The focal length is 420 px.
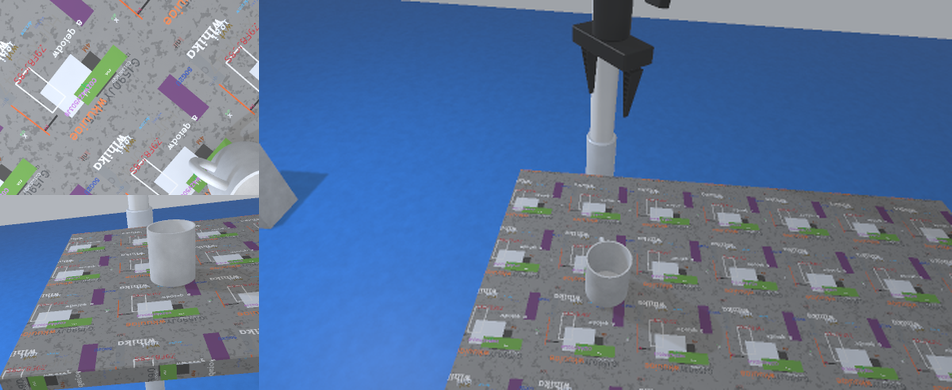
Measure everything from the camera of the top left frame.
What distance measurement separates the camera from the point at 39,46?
47.6 centimetres

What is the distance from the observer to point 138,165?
498 mm

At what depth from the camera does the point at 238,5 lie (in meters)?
0.470

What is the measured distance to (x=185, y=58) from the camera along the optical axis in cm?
47.9

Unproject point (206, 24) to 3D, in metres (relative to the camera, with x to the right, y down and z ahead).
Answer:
(0.086, -0.081, 0.473)

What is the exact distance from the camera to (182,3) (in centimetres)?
47.0

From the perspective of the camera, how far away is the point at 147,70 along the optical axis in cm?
48.1

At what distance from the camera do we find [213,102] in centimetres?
48.7

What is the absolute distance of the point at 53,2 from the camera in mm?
469

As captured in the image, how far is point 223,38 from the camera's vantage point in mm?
476
